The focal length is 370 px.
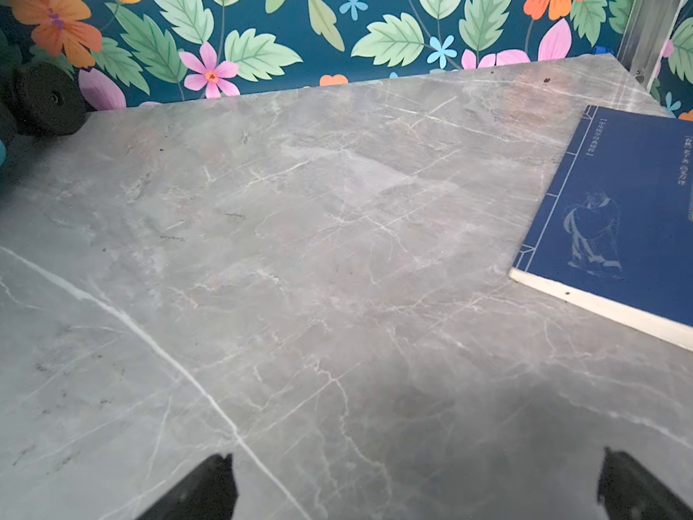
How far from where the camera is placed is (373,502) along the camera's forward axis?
6.29 inches

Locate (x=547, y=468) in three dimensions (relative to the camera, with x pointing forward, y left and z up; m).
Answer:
(0.150, -0.087, -0.085)

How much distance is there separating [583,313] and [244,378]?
7.29 inches

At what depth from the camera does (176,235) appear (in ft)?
0.964

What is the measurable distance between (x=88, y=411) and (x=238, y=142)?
8.87 inches

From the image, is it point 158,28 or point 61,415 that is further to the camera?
point 158,28

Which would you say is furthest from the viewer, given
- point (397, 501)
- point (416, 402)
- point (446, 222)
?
point (446, 222)

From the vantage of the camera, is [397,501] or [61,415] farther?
[61,415]

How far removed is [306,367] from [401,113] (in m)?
0.242

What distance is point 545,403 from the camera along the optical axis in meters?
0.165

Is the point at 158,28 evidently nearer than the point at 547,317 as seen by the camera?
No

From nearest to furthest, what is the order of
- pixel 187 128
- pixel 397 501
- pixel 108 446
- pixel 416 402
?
pixel 397 501
pixel 416 402
pixel 108 446
pixel 187 128

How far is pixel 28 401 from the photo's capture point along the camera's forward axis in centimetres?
23.1

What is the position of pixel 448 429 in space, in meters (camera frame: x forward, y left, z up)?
(0.169, -0.048, -0.074)

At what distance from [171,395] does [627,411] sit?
0.737ft

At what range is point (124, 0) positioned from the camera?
40.5cm

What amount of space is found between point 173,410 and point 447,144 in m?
0.254

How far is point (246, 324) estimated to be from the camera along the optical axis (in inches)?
9.13

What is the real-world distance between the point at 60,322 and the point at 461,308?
241 mm

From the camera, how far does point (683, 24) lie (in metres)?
0.321

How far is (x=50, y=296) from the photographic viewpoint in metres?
0.278

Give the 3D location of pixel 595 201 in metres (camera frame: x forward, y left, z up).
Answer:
(0.219, -0.162, 0.036)

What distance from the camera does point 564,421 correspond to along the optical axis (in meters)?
0.158
